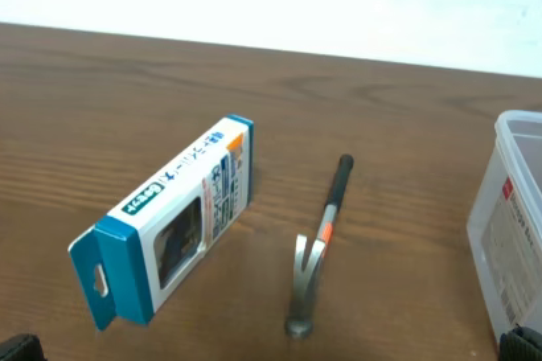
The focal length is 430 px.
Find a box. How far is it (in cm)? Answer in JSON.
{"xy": [138, 253], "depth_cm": 22.6}
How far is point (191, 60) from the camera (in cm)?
55.5
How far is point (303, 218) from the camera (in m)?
0.345
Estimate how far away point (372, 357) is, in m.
0.258
